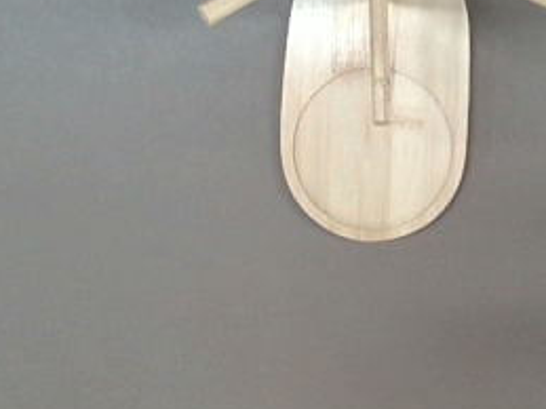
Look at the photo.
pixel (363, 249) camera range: 627 mm
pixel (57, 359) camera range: 674 mm
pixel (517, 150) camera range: 601 mm
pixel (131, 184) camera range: 646 mm
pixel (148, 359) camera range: 664 mm
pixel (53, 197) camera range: 656 mm
